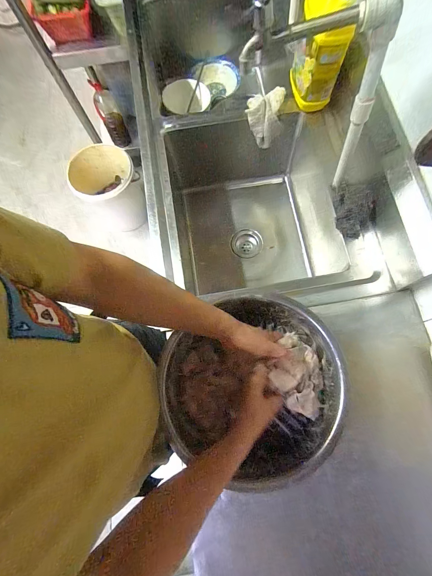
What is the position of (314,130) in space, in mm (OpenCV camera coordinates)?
(325, -484, 861)

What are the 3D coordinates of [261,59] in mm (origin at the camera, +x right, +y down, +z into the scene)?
(200, -900, 1153)

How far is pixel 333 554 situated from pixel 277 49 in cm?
157.3

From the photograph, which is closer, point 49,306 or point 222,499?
point 49,306

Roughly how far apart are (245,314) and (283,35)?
450 mm

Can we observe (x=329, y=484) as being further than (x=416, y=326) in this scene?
No

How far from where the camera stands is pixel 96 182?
1609 mm

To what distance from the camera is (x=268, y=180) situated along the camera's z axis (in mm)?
1004

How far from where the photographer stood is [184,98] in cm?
114.4

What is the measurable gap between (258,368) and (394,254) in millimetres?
424

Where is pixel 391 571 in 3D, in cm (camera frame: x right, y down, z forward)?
(34.0, 55.0, 39.7)

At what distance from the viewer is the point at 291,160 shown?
3.142 feet

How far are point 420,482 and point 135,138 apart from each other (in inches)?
74.94

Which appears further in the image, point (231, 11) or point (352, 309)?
point (231, 11)

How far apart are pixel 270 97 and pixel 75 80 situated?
1071 mm

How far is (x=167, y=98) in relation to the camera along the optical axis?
3.719 feet

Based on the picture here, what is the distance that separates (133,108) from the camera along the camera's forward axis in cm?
153.6

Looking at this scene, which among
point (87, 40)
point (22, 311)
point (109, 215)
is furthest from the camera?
point (109, 215)

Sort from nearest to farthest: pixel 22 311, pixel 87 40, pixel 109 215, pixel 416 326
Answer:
pixel 22 311 < pixel 416 326 < pixel 87 40 < pixel 109 215

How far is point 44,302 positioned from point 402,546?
747 millimetres

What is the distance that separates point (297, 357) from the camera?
0.46 meters

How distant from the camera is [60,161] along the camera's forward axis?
170.6cm

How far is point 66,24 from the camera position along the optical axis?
111.5cm
